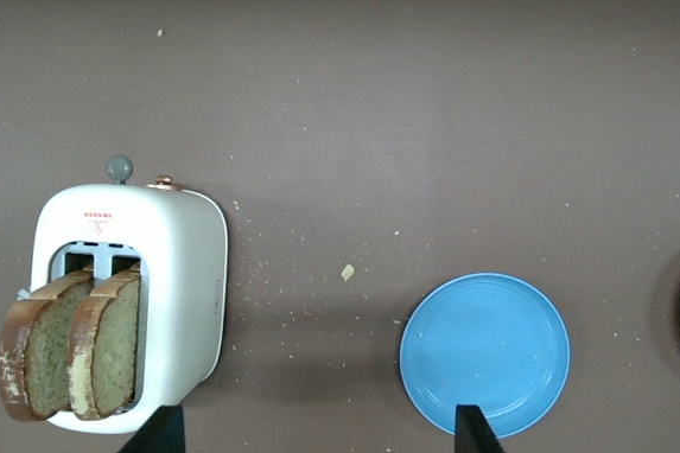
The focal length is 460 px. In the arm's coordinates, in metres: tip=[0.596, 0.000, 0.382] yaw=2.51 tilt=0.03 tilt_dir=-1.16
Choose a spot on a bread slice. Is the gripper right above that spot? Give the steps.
Bread slice: at (36, 324)
Going straight down, the gripper lands at: (351, 269)
Offset right in the picture ≈ -0.225 m
Offset up in the picture ≈ -0.006 m
Picture right, in the arm's axes = (cos(yaw), sin(yaw)) = (cos(2.51), sin(2.51)) = (-0.807, 0.590)
Picture up, in the arm's axes = (-sin(yaw), cos(yaw)) = (-0.590, -0.807)
Move = offset right * picture right + offset up * picture up = -0.225 * (-0.807, 0.590) + (-0.006) * (-0.590, -0.807) = (0.185, -0.128) m
New position = tip + move = (0.596, 0.000) + (0.185, -0.128) = (0.781, -0.128) m
Distance to move = sqrt(0.185^2 + (-0.128)^2) = 0.225 m
Lined up (within 0.02 m)? 0.225 >= 0.02, so no
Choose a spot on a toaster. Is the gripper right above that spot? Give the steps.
Toaster: at (160, 224)
Going straight down, the gripper lands at: (351, 269)
Offset right in the picture ≈ -0.158 m
Offset up in the picture ≈ 0.063 m
Picture right, in the arm's axes = (cos(yaw), sin(yaw)) = (cos(2.51), sin(2.51)) = (-0.807, 0.590)
Picture up, in the arm's axes = (-sin(yaw), cos(yaw)) = (-0.590, -0.807)
Move = offset right * picture right + offset up * picture up = -0.158 * (-0.807, 0.590) + 0.063 * (-0.590, -0.807) = (0.090, -0.144) m
New position = tip + move = (0.596, 0.000) + (0.090, -0.144) = (0.686, -0.144) m
Distance to move = sqrt(0.090^2 + (-0.144)^2) = 0.170 m
Lined up (within 0.02 m)? 0.170 >= 0.02, so no
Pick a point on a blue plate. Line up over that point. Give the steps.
Blue plate: at (484, 342)
Going straight down, the gripper lands at: (351, 269)
Offset right in the picture ≈ 0.158 m
Offset up in the picture ≈ -0.089 m
Picture right, in the arm's axes = (cos(yaw), sin(yaw)) = (cos(2.51), sin(2.51)) = (-0.807, 0.590)
Picture up, in the arm's axes = (-sin(yaw), cos(yaw)) = (-0.590, -0.807)
Move = offset right * picture right + offset up * picture up = 0.158 * (-0.807, 0.590) + (-0.089) * (-0.590, -0.807) = (-0.075, 0.165) m
New position = tip + move = (0.596, 0.000) + (-0.075, 0.165) = (0.521, 0.165) m
Distance to move = sqrt((-0.075)^2 + 0.165^2) = 0.181 m
Already lined up (within 0.02 m)? 0.181 >= 0.02, so no
